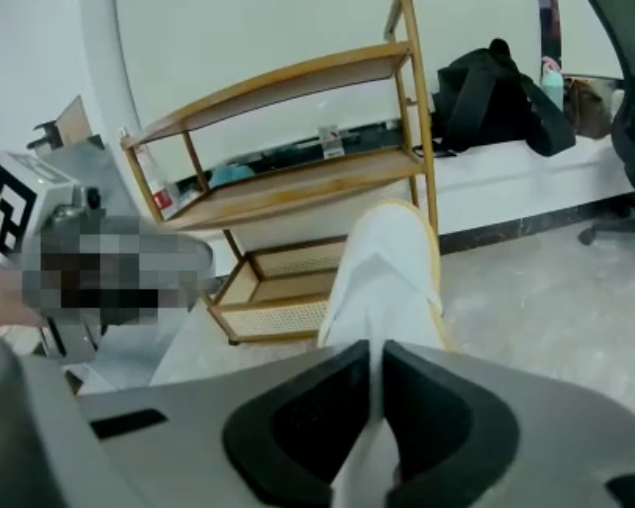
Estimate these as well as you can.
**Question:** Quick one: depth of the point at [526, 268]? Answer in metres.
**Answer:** About 0.613 metres

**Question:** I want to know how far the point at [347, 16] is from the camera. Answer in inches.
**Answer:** About 22.1 inches

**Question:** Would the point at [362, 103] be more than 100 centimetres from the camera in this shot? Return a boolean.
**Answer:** False

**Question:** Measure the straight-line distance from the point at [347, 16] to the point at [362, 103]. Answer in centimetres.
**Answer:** About 32.3 centimetres

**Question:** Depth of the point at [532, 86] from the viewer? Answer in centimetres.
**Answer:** About 37.8 centimetres

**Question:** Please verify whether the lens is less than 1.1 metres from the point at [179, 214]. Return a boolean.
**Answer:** True

